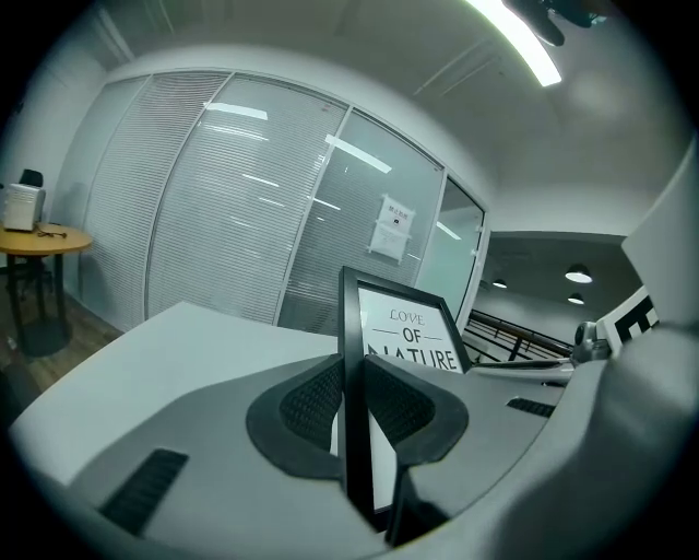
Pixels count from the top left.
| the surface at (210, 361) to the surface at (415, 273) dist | 159.0 cm |
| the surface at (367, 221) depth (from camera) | 127.8 cm |
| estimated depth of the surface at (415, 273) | 153.9 cm |
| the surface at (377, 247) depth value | 134.3 cm |
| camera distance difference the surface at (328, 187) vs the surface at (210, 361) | 81.2 cm |
